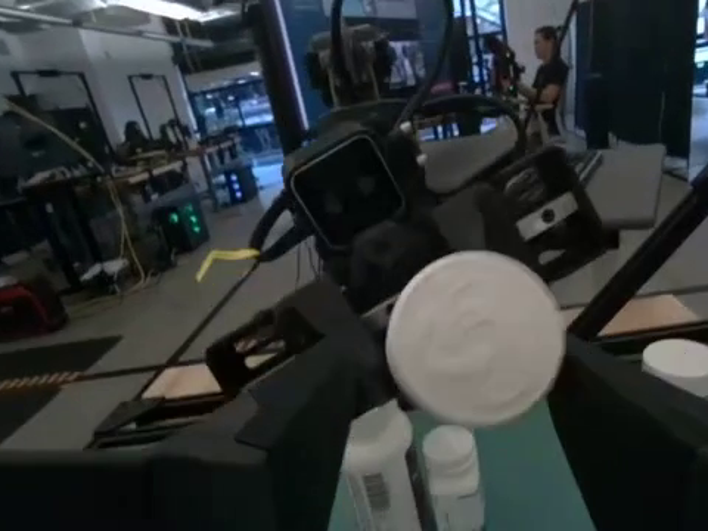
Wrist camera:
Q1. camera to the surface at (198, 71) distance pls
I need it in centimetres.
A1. 508.1cm.

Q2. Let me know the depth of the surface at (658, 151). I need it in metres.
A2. 1.104m.

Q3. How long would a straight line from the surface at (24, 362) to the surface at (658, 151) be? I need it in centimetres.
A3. 358.2cm.

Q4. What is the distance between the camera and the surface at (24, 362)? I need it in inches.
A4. 124.9in.

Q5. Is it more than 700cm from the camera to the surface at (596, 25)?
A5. No.

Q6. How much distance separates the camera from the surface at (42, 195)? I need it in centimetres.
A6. 391.4cm.

